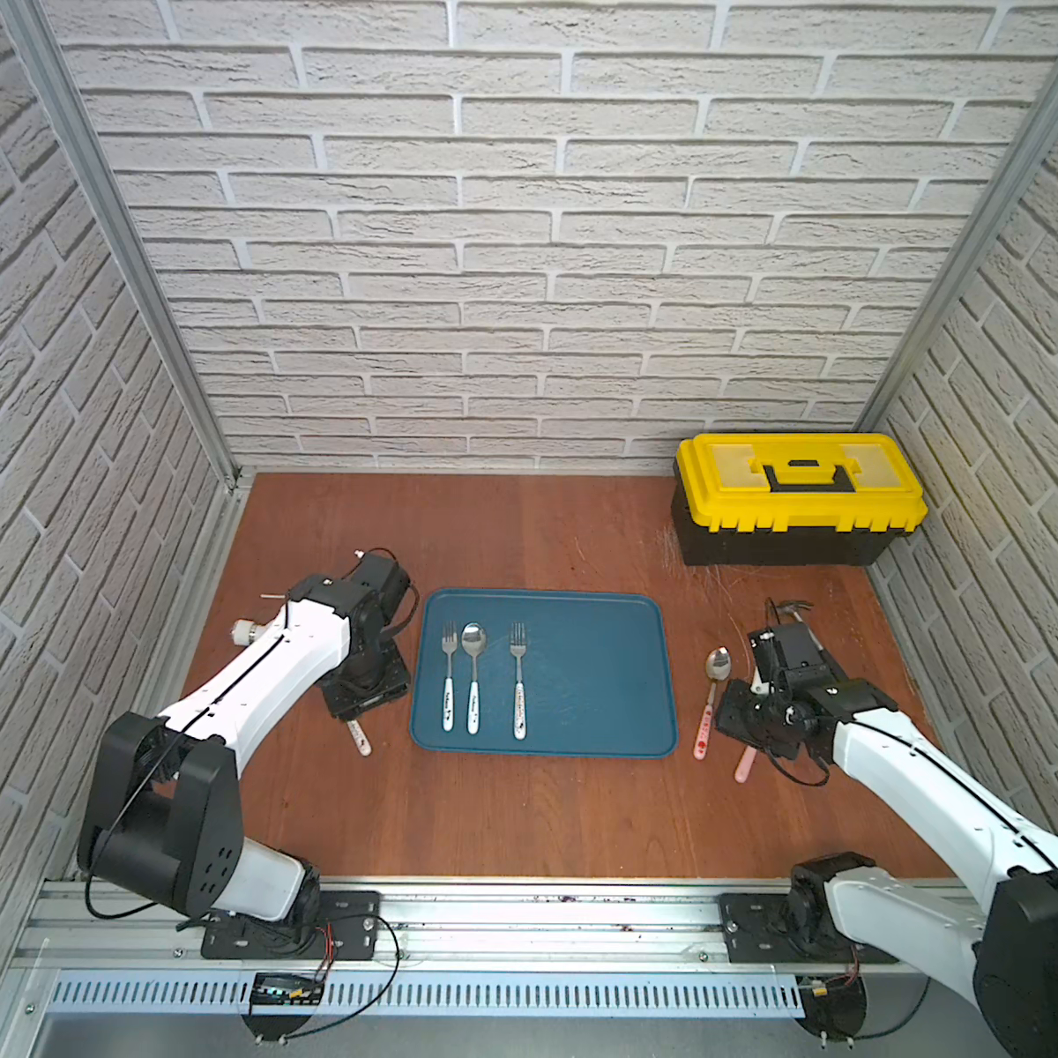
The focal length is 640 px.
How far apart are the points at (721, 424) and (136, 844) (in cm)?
108.0
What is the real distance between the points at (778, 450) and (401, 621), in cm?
66.9
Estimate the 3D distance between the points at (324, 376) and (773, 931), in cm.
103.3
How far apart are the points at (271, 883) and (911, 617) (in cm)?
101.9
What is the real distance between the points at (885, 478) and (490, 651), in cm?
66.9
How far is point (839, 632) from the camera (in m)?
1.022
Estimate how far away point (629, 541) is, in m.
1.137
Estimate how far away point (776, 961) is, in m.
0.733
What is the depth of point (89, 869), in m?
0.444
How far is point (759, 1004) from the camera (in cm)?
71.6
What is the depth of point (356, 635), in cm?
62.4
